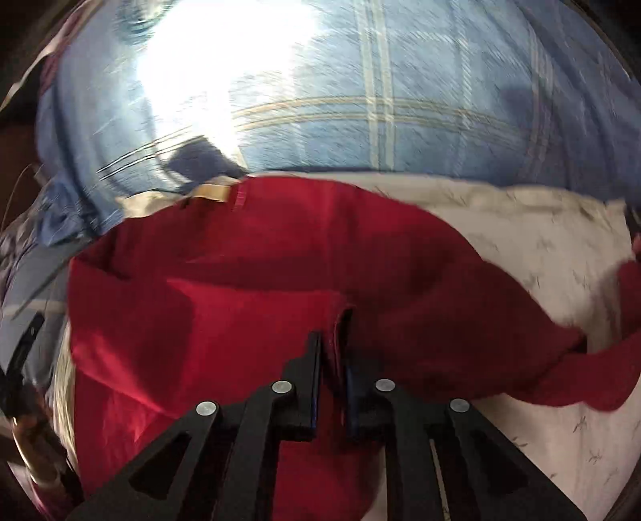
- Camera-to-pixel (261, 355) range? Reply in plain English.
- It's roughly 13.7 cm from the lens.
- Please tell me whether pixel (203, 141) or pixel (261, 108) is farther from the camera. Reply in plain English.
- It would be pixel (203, 141).
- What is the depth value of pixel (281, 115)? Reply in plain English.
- The depth is 20.0 cm.
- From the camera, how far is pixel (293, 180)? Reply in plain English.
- Approximately 22.5 cm.
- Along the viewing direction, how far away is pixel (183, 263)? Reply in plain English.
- Close to 19.4 cm.
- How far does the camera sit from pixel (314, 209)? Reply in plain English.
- Depth: 20.1 cm.
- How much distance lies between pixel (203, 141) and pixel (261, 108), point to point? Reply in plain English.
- 8.3 cm or so.
